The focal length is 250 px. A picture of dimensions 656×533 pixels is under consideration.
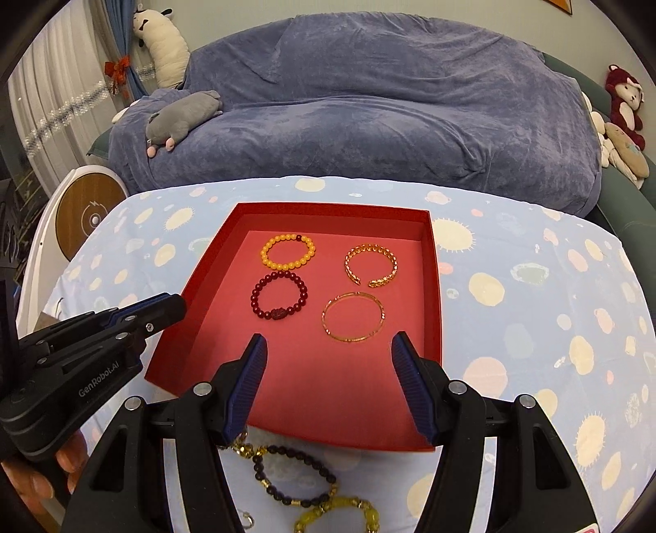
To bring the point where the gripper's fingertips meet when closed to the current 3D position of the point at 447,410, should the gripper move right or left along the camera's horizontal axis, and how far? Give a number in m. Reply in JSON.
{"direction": "right", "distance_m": 0.037}

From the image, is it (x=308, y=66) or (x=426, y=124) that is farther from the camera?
(x=308, y=66)

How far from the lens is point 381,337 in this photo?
230 mm

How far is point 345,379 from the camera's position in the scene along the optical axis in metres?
0.209

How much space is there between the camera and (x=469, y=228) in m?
0.310

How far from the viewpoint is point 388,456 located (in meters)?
0.163

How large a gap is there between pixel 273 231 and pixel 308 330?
0.511ft

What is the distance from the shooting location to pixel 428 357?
19.3 centimetres

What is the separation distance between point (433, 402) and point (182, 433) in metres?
0.078

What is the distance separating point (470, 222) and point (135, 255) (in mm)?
543

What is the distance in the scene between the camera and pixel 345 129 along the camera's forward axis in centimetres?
71.7

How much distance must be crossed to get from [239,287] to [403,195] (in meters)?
0.271

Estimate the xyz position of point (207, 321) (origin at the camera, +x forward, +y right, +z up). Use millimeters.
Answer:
(258, -136, -50)

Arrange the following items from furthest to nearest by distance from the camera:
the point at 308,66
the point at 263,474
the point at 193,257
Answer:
the point at 308,66 > the point at 193,257 > the point at 263,474

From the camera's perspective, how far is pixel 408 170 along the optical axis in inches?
29.03

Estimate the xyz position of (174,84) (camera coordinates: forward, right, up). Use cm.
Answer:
(106.3, -101.0, 125.0)

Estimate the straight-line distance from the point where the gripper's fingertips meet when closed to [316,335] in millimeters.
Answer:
112

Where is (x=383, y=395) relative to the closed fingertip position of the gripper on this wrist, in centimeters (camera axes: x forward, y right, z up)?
(6.6, 4.5, -6.4)

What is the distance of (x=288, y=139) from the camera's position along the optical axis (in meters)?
0.750

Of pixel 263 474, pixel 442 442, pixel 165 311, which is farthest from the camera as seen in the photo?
pixel 263 474

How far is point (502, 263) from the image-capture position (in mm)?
269

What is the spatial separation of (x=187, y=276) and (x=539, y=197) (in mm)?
1048

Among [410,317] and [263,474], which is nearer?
[263,474]

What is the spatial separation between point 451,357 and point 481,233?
0.190 metres

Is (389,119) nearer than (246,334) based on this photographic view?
No

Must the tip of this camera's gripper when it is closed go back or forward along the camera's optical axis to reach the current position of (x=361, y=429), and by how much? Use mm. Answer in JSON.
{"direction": "forward", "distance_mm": 50}

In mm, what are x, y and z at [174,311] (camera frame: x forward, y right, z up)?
(143, -101, -23)
